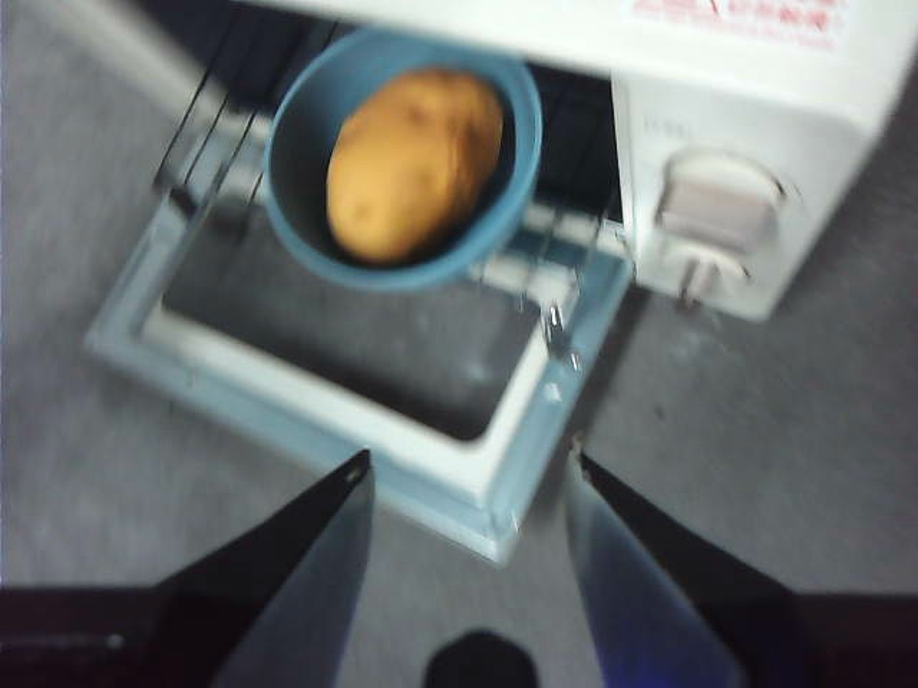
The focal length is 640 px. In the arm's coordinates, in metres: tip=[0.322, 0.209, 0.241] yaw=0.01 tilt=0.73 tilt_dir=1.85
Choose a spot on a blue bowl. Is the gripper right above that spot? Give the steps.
Blue bowl: pixel (289, 188)
Where the gripper would land: (561, 526)
Error right in the picture ≈ -0.108 m
Error up in the picture ≈ 0.141 m
Picture right, in the arm's axes = (cos(yaw), sin(yaw)) = (cos(0.01), sin(0.01)) = (1.000, 0.010)
Picture up, in the arm's axes = (-sin(yaw), cos(yaw)) = (-0.010, 1.000)
Move = error right * picture right + error up * picture up = -0.108 * (1.000, 0.010) + 0.141 * (-0.010, 1.000) = (-0.109, 0.140) m
Target = tip + move = (0.322, 0.209) + (-0.109, 0.140) = (0.213, 0.349) m
Length of the move = sqrt((-0.109)^2 + 0.140^2) = 0.177 m
Lined up (within 0.02 m)? 0.177 >= 0.02, so no
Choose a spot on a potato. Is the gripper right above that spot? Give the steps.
Potato: pixel (409, 161)
Where the gripper would land: (561, 526)
Error right in the picture ≈ -0.046 m
Error up in the picture ≈ 0.137 m
Picture right, in the arm's axes = (cos(yaw), sin(yaw)) = (cos(0.01), sin(0.01)) = (1.000, 0.010)
Picture up, in the arm's axes = (-sin(yaw), cos(yaw)) = (-0.010, 1.000)
Move = error right * picture right + error up * picture up = -0.046 * (1.000, 0.010) + 0.137 * (-0.010, 1.000) = (-0.047, 0.137) m
Target = tip + move = (0.322, 0.209) + (-0.047, 0.137) = (0.275, 0.346) m
Length of the move = sqrt((-0.047)^2 + 0.137^2) = 0.145 m
Lined up (within 0.02 m)? 0.145 >= 0.02, so no
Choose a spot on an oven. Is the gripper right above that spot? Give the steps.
Oven: pixel (746, 159)
Where the gripper would land: (561, 526)
Error right in the picture ≈ 0.072 m
Error up in the picture ≈ 0.095 m
Picture right, in the arm's axes = (cos(yaw), sin(yaw)) = (cos(0.01), sin(0.01)) = (1.000, 0.010)
Picture up, in the arm's axes = (-sin(yaw), cos(yaw)) = (-0.010, 1.000)
Move = error right * picture right + error up * picture up = 0.072 * (1.000, 0.010) + 0.095 * (-0.010, 1.000) = (0.071, 0.096) m
Target = tip + move = (0.322, 0.209) + (0.071, 0.096) = (0.393, 0.305) m
Length of the move = sqrt(0.071^2 + 0.096^2) = 0.119 m
Lined up (within 0.02 m)? 0.119 >= 0.02, so no
